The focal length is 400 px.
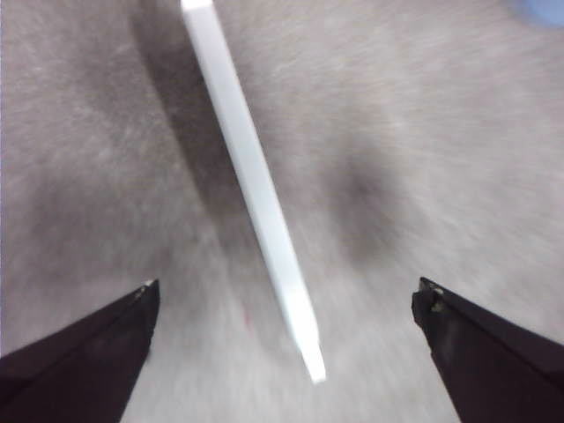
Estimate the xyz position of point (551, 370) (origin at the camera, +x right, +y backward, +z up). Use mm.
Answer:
(50, -77, -30)

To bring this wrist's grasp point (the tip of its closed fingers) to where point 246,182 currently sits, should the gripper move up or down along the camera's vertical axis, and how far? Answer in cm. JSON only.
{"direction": "up", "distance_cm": 4.0}

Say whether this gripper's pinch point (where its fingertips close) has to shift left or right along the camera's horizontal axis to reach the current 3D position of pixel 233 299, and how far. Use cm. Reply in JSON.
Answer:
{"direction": "left", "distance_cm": 2.4}

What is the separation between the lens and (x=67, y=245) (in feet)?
0.555

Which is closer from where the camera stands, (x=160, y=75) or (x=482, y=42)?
(x=160, y=75)

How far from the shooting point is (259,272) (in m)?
0.181

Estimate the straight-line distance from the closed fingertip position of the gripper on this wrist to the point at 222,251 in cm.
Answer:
5.6

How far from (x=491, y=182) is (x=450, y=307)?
12.3 cm

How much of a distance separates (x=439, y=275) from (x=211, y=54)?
15.1 centimetres

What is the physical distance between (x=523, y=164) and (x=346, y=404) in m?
0.152

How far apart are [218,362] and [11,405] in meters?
0.110

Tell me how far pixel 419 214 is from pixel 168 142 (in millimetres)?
124

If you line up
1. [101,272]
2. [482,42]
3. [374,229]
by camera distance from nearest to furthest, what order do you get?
[101,272] → [374,229] → [482,42]

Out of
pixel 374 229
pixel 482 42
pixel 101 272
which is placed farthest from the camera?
pixel 482 42

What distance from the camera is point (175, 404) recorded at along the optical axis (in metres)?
0.169

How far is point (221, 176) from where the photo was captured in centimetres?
18.3

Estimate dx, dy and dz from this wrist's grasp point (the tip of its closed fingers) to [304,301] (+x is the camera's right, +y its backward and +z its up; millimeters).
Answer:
(7, -50, -14)

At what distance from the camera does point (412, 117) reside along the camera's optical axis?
204mm

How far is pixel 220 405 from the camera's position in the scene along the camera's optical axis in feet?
0.565

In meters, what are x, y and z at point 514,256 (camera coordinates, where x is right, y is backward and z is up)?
(0.114, -0.204, -0.022)

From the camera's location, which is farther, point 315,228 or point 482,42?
point 482,42

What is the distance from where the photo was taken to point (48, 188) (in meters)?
0.171

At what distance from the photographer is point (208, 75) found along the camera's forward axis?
183 mm

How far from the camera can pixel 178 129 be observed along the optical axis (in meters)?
0.183

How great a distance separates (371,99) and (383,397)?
14.3 cm

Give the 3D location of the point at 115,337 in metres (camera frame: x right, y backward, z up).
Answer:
(-0.044, -0.101, -0.032)

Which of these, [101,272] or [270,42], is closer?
[101,272]
